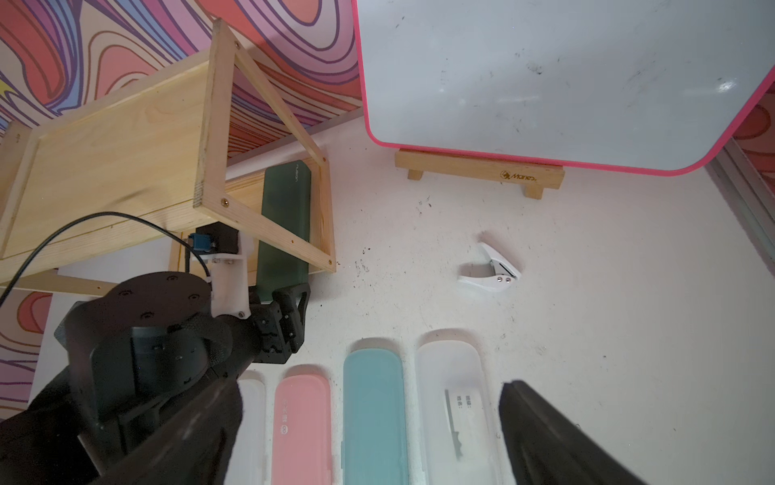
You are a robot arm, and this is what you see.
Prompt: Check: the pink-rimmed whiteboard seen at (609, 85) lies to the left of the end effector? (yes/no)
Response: no

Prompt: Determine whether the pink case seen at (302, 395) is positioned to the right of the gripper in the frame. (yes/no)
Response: no

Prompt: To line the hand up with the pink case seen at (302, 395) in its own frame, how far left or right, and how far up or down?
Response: 9.6 cm left / 23.7 cm down

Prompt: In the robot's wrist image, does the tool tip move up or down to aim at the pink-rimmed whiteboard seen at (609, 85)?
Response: up

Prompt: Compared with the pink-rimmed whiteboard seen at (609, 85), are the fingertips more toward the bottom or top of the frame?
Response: bottom

